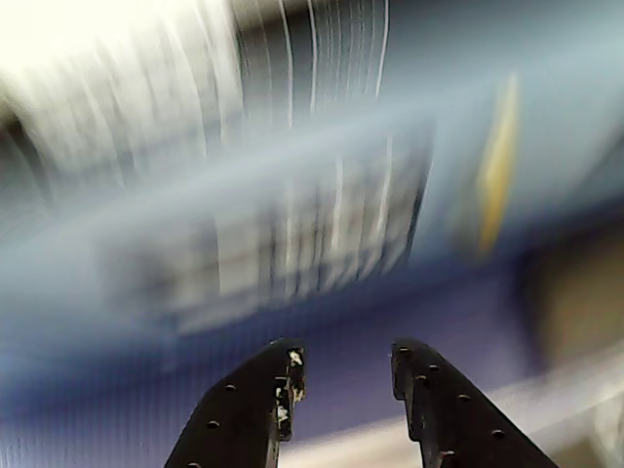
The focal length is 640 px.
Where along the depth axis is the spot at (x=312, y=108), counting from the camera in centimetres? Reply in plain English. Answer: It's about 15.8 centimetres away.
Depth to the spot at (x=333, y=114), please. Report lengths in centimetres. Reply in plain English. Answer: I'd say 16.1 centimetres.
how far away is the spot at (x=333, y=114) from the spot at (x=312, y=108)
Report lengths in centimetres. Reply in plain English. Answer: Around 0.6 centimetres.
